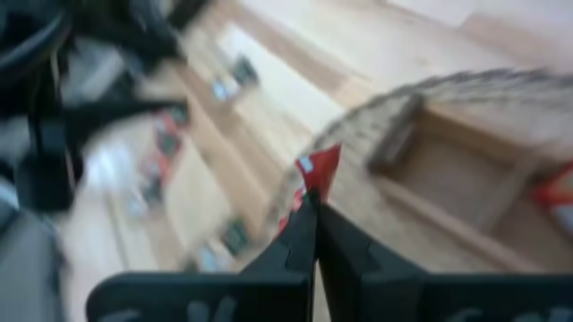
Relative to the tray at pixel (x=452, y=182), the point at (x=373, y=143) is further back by 2 inches.
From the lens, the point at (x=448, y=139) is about 9 inches away.
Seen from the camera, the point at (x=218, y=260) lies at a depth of 13 inches.
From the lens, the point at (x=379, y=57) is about 13 inches away.
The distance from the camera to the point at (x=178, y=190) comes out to 16 inches.
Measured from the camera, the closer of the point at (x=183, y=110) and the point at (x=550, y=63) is the point at (x=550, y=63).
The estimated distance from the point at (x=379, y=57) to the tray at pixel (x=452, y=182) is 6 inches.
